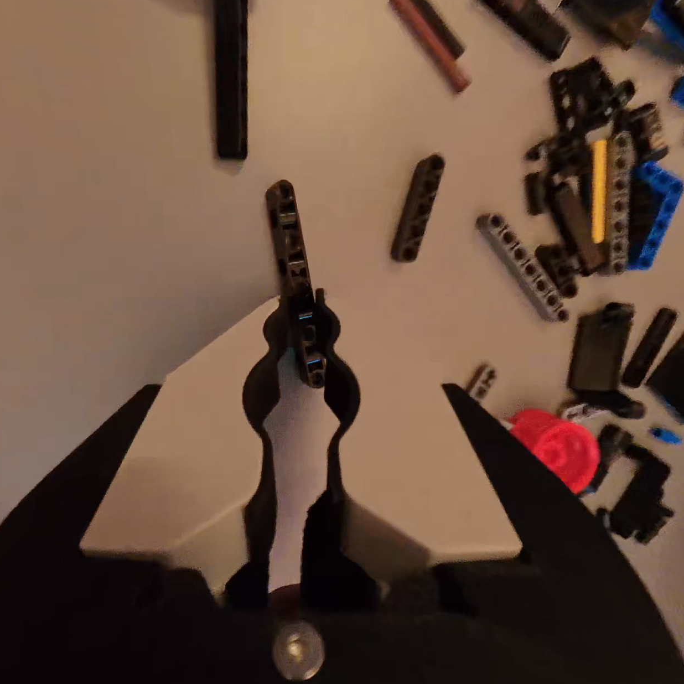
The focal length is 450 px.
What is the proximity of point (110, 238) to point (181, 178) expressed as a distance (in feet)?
0.099

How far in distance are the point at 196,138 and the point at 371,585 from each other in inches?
6.84

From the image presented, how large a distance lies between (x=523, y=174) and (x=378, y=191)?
0.198 feet

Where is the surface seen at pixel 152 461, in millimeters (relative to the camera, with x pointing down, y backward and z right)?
(21, -74, -33)

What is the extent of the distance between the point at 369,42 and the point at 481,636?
171mm

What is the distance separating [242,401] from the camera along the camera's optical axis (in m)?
0.089

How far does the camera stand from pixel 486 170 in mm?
176

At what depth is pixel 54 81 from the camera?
126 millimetres

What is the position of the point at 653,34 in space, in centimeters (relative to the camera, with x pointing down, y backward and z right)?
(-12.0, -18.7, 12.0)

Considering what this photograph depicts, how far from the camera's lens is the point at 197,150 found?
14.2cm

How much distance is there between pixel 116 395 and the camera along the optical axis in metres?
0.144

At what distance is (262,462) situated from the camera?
0.075 meters

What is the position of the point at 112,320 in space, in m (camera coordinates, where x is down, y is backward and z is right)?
(-0.007, -0.140, -0.077)

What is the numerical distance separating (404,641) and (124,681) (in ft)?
0.100

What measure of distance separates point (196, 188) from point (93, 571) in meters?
0.119

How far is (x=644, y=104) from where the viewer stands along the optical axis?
0.614 feet

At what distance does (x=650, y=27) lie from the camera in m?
0.188

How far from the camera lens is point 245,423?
0.083 meters
